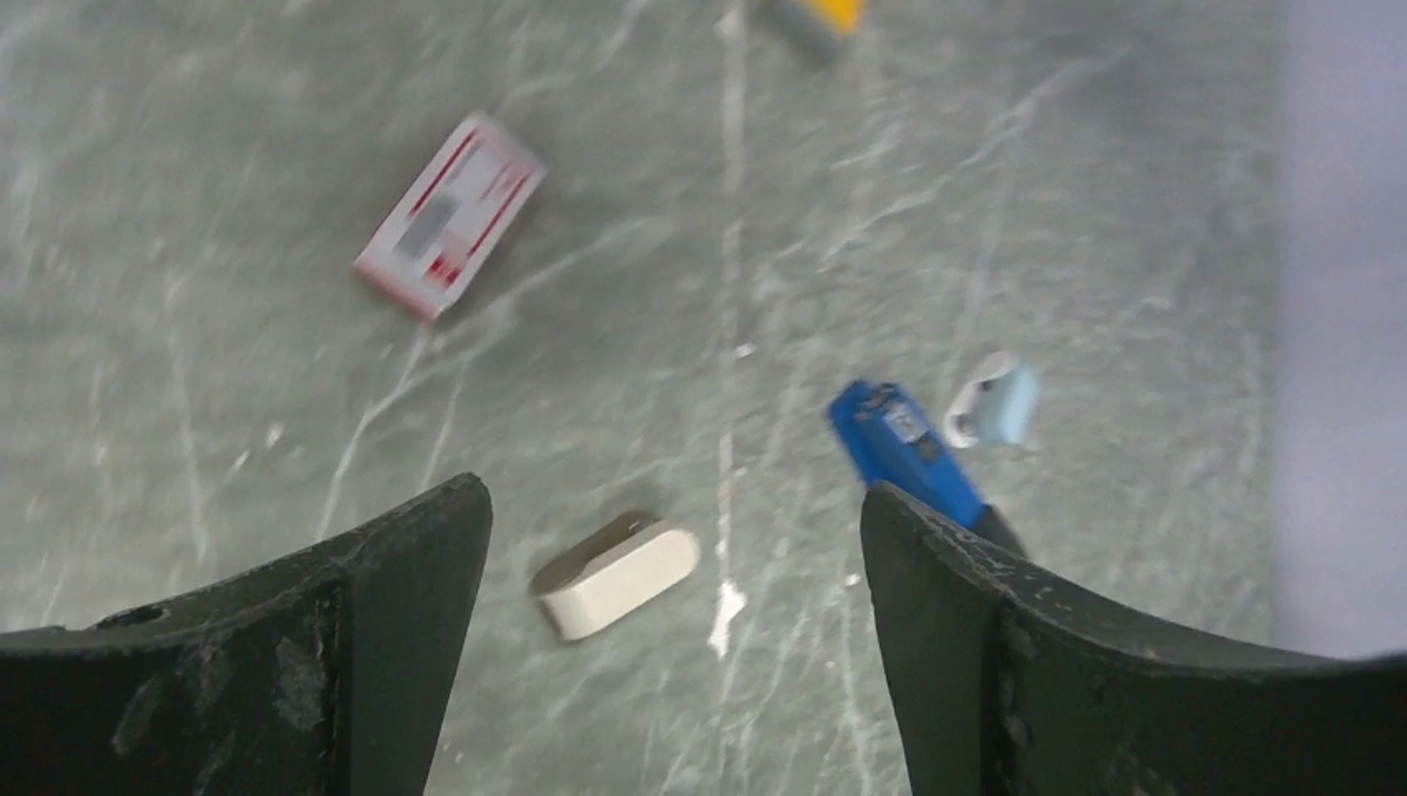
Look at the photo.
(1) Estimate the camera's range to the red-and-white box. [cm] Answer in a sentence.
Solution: The red-and-white box has a depth from the camera of 26.6 cm.
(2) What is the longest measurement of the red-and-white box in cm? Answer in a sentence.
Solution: Judging from the image, the red-and-white box is about 7.9 cm long.
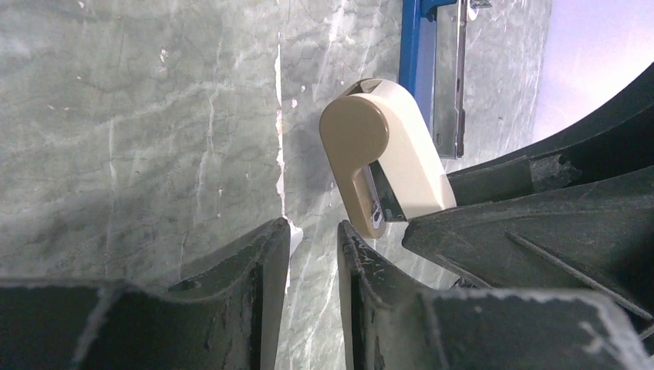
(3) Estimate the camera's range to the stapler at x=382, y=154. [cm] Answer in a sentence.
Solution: The stapler at x=382, y=154 has a depth from the camera of 11.8 cm.
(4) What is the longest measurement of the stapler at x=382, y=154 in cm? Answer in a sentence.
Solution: Judging from the image, the stapler at x=382, y=154 is about 5.5 cm long.
